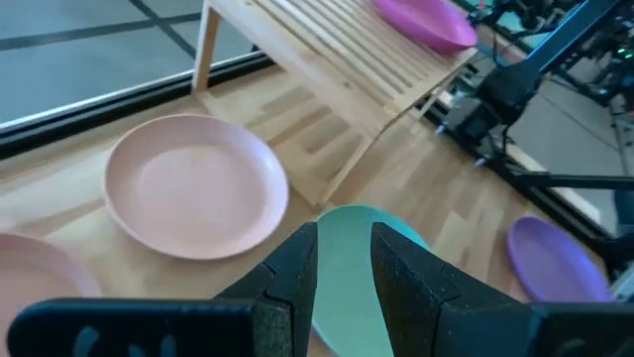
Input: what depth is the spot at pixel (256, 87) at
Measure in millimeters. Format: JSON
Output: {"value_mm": 536}
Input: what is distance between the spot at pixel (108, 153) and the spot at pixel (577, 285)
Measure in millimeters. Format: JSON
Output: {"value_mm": 741}
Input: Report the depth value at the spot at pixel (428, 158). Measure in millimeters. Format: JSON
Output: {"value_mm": 616}
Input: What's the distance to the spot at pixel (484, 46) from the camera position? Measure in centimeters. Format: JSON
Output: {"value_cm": 147.6}
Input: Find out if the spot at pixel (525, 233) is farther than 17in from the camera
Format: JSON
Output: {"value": true}
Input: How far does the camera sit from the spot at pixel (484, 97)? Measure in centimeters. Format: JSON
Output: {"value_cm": 62.8}
